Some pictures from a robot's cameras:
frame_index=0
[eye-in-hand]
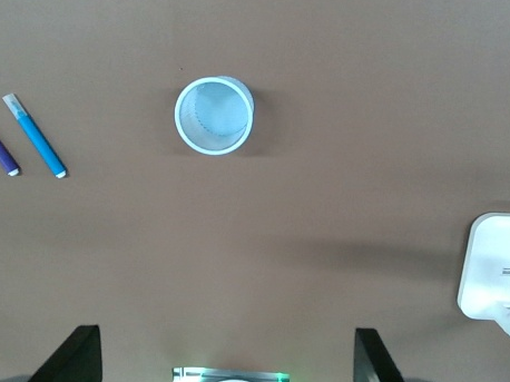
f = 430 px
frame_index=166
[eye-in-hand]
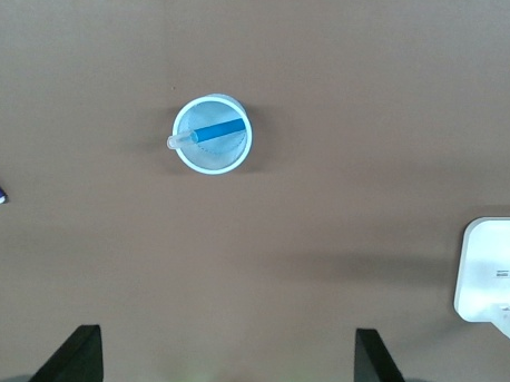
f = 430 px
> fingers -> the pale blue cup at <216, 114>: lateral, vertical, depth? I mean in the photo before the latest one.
left: 45 millimetres, up: 102 millimetres, forward: 433 millimetres
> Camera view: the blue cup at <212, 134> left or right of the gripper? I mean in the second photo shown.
left
